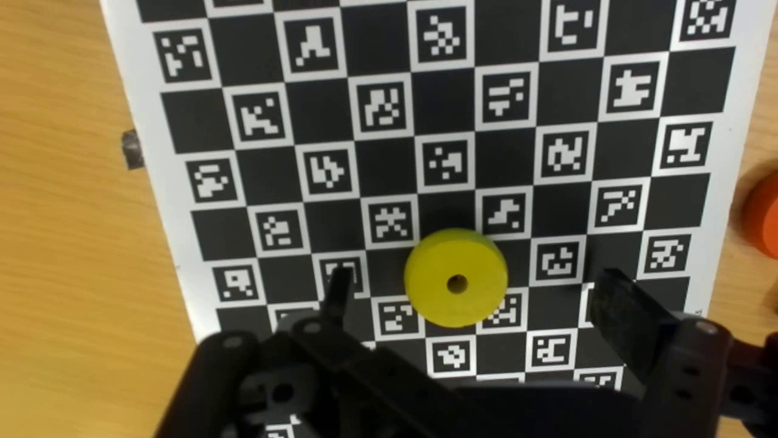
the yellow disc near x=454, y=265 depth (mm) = 153
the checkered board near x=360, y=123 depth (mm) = 145
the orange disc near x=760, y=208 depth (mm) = 155
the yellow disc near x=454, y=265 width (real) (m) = 0.036
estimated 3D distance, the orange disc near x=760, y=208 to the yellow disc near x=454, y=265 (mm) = 108
